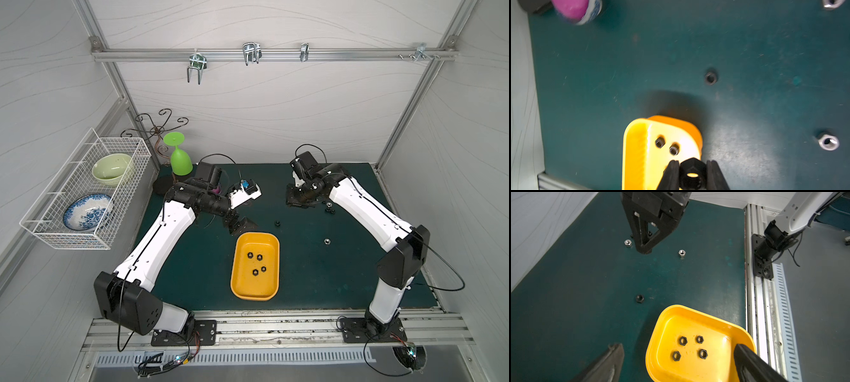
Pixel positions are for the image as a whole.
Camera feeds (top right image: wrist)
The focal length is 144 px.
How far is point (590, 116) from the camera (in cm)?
41.7
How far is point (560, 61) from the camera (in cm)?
43.7
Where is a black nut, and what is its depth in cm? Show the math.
Location: (693, 182)
Edge pixels: (679, 175), (706, 175)
Span in pixels = 706 - 679 = 27 px
True span ≈ 1.6 cm
Distance = focal length * true span / span in pixels = 144 * 1.6 / 27 = 8.5 cm
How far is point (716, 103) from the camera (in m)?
0.297
